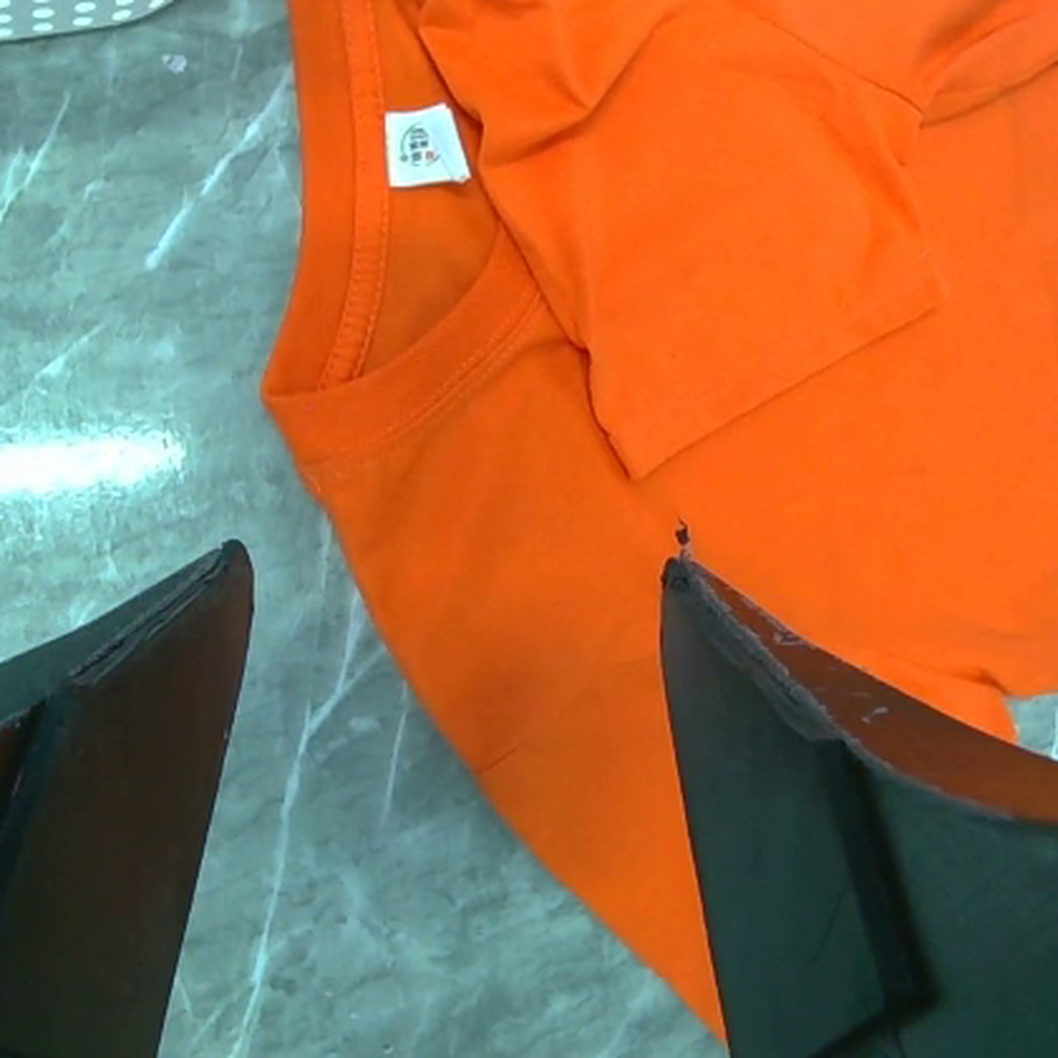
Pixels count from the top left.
width of the white neck label near (421, 147) in cm?
=> About 2.5 centimeters
Please report the distance between the lens and the white neck label near (421, 147). Report lengths in cm.
=> About 32.2 centimeters
